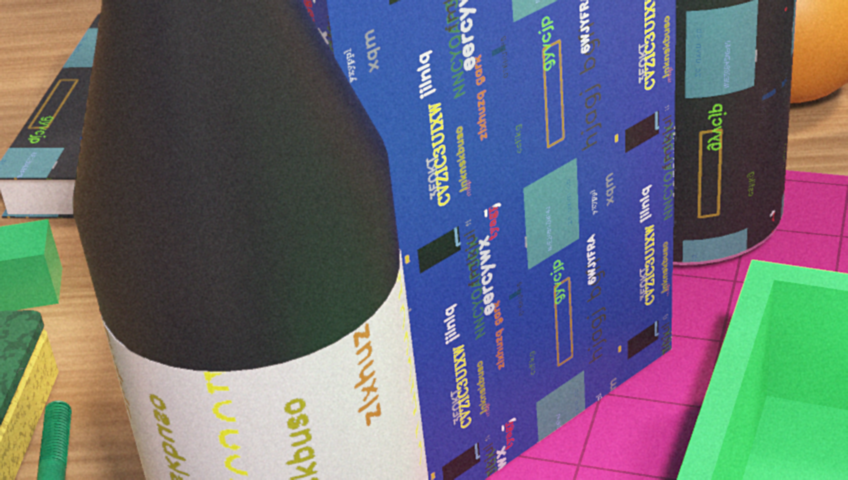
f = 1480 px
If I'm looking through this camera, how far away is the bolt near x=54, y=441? 416 mm.
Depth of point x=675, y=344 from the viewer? 440 mm.
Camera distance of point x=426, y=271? 349 mm.
